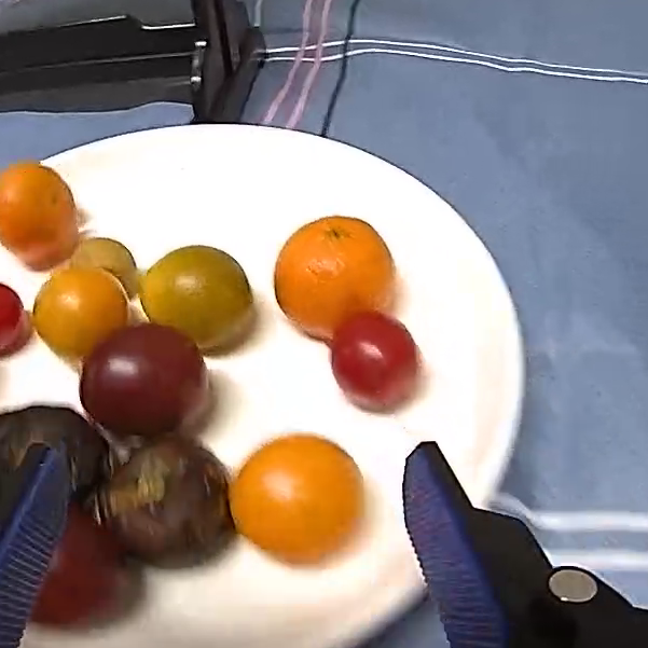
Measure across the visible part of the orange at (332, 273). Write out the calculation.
Real span ≈ 4.5 cm
Edge pixels: (277, 302), (387, 246)
Span in the image = √((387 − 277)² + (302 − 246)²) = 123 px
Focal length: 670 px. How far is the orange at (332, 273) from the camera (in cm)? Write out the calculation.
Depth = focal length × real span / span in the image = 670 × 4.5 / 123 = 24.5 cm
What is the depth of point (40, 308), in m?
0.24
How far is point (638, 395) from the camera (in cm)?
20.6
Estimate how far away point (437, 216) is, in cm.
25.1
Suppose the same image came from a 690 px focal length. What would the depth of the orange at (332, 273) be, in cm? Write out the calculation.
Depth = focal length × real span / span in the image = 690 × 4.5 / 123 = 25.2 cm
